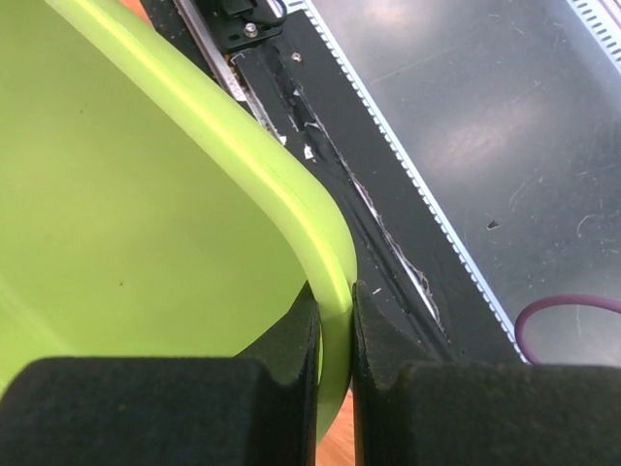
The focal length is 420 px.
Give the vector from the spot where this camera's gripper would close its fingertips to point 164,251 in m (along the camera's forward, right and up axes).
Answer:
(0.035, -0.072, 0.012)

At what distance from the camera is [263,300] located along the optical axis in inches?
6.66

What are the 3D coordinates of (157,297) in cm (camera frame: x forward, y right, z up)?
(19.2, -6.8, -2.9)

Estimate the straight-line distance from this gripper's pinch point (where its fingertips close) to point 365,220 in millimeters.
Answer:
247

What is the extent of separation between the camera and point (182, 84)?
0.381 feet

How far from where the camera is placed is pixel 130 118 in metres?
0.171

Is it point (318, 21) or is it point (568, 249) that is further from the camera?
point (318, 21)

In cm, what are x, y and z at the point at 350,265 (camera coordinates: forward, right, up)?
(13.3, 1.3, -1.0)

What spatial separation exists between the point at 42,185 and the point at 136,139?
0.061 meters

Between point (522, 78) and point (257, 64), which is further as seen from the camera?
point (522, 78)

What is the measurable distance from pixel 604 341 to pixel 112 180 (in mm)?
448

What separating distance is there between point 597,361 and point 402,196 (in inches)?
9.77

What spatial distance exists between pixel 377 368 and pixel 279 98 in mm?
377

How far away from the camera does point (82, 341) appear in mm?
217

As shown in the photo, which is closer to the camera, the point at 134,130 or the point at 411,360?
the point at 411,360

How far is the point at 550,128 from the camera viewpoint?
461 millimetres

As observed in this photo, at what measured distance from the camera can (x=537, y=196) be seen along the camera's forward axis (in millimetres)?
429

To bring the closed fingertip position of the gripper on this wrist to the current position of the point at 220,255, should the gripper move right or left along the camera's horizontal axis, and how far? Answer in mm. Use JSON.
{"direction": "left", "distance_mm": 46}

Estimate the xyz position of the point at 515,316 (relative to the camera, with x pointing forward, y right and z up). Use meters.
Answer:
(0.385, 0.196, -0.079)

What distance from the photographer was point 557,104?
47.4 centimetres

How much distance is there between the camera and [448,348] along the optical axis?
36.5 cm

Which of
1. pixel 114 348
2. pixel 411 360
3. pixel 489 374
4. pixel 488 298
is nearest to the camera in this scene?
pixel 489 374

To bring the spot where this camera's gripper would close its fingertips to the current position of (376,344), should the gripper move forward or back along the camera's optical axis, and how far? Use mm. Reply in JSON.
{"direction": "back", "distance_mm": 61}

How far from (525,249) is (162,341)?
1.172 feet

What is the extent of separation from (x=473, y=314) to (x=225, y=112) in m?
0.328

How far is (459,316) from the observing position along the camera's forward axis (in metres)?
0.375

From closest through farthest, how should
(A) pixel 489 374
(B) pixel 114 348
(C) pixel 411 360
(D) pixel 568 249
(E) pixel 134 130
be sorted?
(A) pixel 489 374 < (C) pixel 411 360 < (E) pixel 134 130 < (B) pixel 114 348 < (D) pixel 568 249
